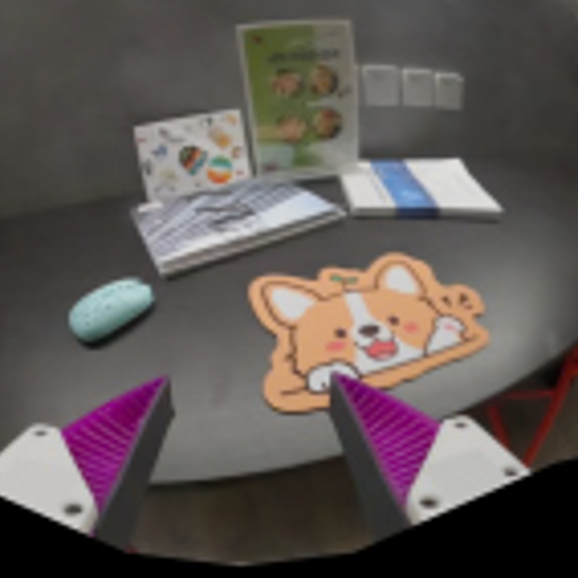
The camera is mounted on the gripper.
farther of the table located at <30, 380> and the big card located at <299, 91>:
The big card
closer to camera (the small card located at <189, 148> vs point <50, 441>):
Point <50, 441>
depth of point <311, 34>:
511 mm
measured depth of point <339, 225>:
551 mm
